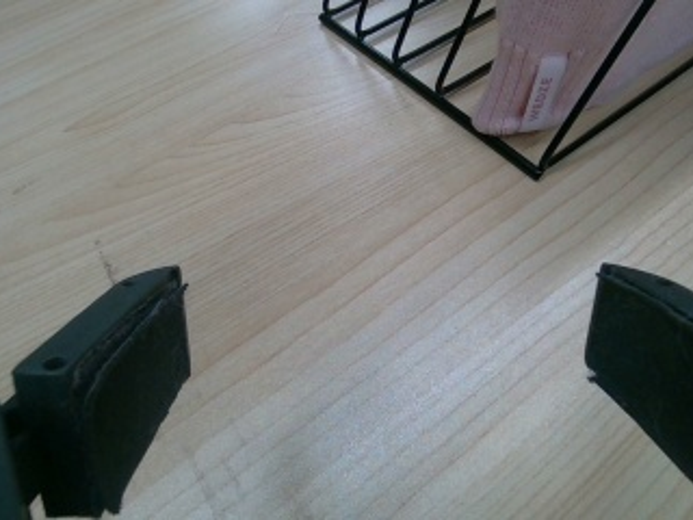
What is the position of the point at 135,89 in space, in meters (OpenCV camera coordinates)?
(-0.114, -0.092, 0.250)

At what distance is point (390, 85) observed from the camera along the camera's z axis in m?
0.237

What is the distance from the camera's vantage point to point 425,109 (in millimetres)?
226

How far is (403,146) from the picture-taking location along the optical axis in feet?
0.703

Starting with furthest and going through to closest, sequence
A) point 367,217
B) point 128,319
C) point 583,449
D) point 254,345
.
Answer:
point 367,217
point 254,345
point 583,449
point 128,319

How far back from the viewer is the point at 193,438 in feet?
0.501

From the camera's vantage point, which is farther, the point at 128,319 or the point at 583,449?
the point at 583,449

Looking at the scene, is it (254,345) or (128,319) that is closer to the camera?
(128,319)

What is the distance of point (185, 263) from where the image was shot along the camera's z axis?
189mm

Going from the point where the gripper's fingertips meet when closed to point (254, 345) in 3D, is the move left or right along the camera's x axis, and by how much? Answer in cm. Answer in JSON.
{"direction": "left", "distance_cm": 4.0}

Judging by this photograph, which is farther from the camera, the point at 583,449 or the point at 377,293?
the point at 377,293

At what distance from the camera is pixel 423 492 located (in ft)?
0.461

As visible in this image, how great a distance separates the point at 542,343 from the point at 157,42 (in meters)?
0.262

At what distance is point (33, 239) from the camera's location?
0.659ft

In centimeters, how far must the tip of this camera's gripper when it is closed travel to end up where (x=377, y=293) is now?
6.3

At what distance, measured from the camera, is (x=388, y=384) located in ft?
0.518

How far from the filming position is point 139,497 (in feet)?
0.474

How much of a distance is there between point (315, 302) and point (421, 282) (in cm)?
4.0

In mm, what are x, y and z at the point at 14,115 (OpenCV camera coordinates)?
(-178, -77, 246)

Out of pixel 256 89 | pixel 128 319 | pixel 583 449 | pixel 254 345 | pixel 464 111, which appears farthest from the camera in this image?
pixel 256 89

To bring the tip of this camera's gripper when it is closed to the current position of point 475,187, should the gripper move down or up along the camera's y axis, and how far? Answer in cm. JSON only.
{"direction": "up", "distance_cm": 3.8}

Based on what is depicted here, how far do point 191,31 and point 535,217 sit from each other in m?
0.223

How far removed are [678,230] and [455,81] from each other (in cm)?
11.9

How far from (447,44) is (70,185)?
202 millimetres

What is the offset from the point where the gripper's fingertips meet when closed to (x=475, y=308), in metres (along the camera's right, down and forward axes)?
(0.039, 0.010, 0.056)

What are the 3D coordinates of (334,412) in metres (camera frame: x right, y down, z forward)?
(-0.004, 0.050, 0.154)

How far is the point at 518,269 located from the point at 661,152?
8.9cm
